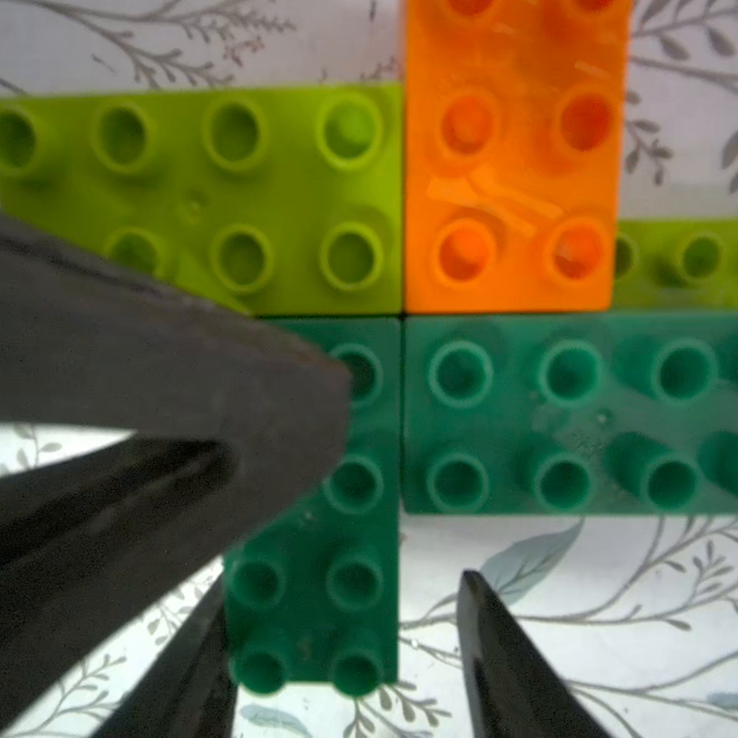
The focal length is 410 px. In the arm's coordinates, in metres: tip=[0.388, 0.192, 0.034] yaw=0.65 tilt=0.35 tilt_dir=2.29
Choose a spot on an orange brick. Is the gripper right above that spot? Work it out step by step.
Orange brick: at (513, 67)
Spot straight below the gripper: (353, 596)
Offset right in the picture ~ 0.026 m
Offset up in the picture ~ 0.098 m
Picture right, in the arm's axes = (cos(yaw), sin(yaw)) = (cos(0.65), sin(0.65)) = (0.796, 0.605)
Picture up, in the arm's axes = (-sin(yaw), cos(yaw)) = (-0.605, 0.796)
Move = offset right * picture right + offset up * picture up = 0.026 * (0.796, 0.605) + 0.098 * (-0.605, 0.796) = (-0.039, 0.094) m
Goal = tip + move = (0.388, 0.192) + (-0.039, 0.094) = (0.349, 0.286) m
Length of the move = sqrt((-0.039)**2 + 0.094**2) = 0.102 m
Lined up (within 0.02 m)? 0.102 >= 0.02, so no
